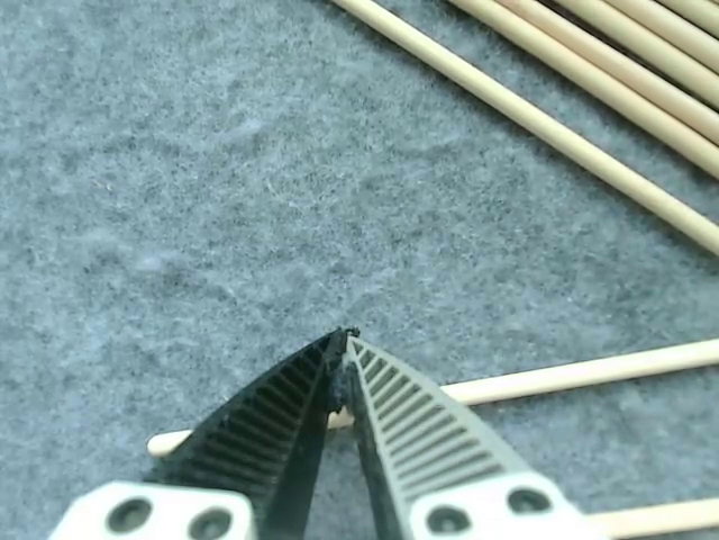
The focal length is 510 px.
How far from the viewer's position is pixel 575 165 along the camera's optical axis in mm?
131

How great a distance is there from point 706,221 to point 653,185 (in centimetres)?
1.5

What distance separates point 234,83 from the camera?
143 millimetres

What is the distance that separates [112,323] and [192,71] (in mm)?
74

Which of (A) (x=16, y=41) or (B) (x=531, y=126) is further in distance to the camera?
(A) (x=16, y=41)

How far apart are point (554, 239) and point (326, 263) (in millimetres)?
59

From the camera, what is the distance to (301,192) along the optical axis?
138 millimetres

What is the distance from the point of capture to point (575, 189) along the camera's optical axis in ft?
0.429

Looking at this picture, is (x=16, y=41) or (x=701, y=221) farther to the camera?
(x=16, y=41)

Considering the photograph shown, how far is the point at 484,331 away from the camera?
0.426 ft

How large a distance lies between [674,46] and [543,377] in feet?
0.298

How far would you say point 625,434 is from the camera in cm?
12.4

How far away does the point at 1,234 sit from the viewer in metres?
0.146

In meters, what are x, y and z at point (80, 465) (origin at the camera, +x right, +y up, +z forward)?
(-0.075, -0.053, 0.137)

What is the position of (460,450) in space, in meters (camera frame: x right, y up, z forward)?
(0.016, -0.030, 0.083)

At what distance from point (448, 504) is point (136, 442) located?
0.325ft

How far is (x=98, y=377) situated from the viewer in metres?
0.139

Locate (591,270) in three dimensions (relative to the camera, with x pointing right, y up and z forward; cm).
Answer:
(5.9, -0.1, 12.9)

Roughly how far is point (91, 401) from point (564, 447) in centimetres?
12.4

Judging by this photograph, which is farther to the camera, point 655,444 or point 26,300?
point 26,300

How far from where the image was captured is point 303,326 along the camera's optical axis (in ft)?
0.442
